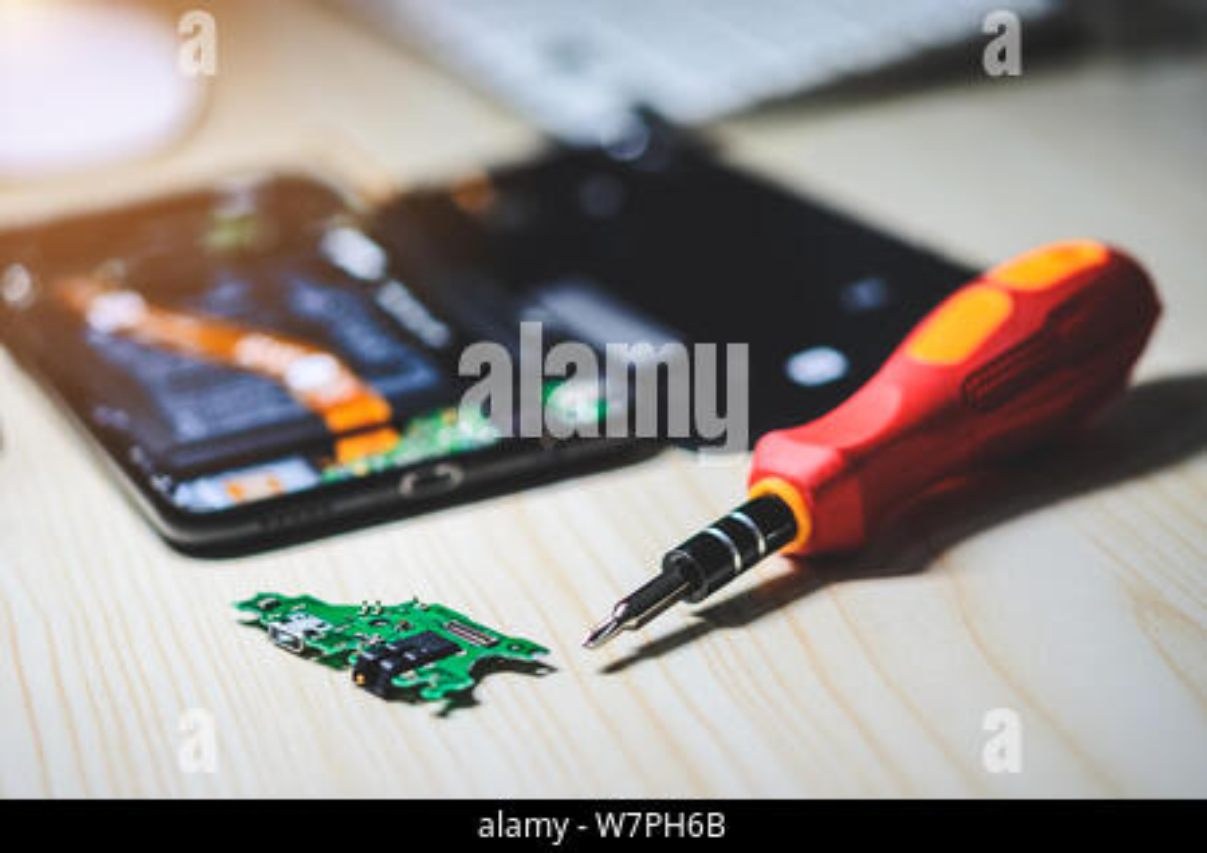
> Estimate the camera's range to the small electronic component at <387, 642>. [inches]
The small electronic component at <387, 642> lies at roughly 11 in from the camera.
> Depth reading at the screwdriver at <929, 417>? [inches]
The screwdriver at <929, 417> lies at roughly 12 in from the camera.
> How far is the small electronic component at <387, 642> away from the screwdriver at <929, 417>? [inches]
The straight-line distance between the small electronic component at <387, 642> and the screwdriver at <929, 417> is 3 in.
